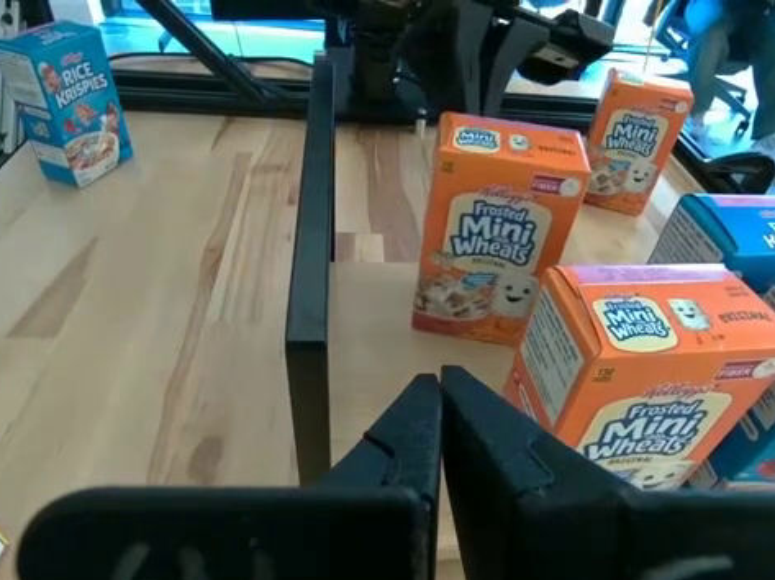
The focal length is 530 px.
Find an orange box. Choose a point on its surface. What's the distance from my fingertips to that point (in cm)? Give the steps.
Where the fingertips would meet: pixel (442, 386), depth ~ 10.9 cm
Orange box: pixel (656, 349), depth ~ 16.2 cm
Ahead = object depth - fingertip depth = 16.2 - 10.9 = 5.3 cm
Right of the fingertips ~ 7.0 cm
Down from the fingertips ~ -0.2 cm
Distance = sqrt(ahead**2 + right**2 + down**2) = sqrt(5.3**2 + 7.0**2 + (-0.2)**2) = 8.8 cm
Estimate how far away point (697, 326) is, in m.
0.169
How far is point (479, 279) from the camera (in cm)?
29.6
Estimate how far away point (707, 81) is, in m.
2.875
